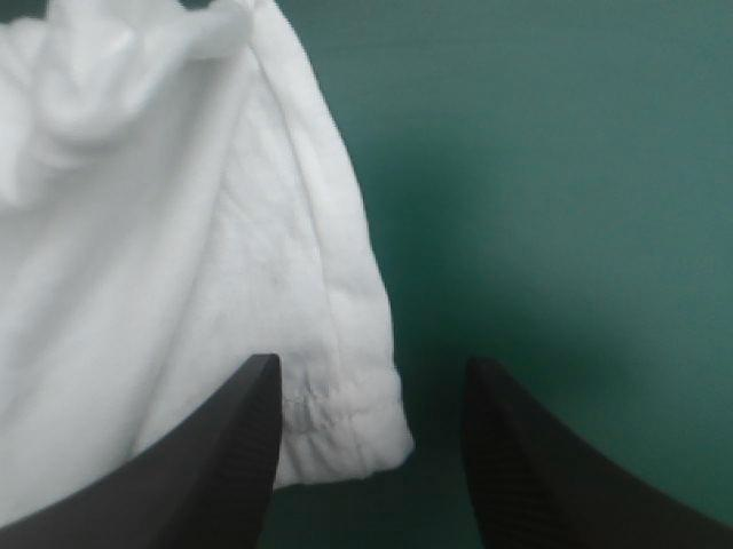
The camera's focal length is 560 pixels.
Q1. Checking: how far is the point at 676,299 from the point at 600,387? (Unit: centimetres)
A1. 2.6 cm.

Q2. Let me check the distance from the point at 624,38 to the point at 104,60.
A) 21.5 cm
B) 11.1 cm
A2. B

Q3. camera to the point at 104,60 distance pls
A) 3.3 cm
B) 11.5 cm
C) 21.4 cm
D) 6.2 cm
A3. B

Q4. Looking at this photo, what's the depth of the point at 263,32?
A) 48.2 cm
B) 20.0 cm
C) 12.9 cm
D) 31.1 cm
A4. C

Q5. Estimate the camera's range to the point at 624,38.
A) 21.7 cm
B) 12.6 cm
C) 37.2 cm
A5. B

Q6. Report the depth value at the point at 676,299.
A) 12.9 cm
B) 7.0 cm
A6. A

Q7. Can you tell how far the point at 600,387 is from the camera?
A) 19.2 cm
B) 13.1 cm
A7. B

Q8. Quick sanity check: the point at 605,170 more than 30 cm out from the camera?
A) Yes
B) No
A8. B

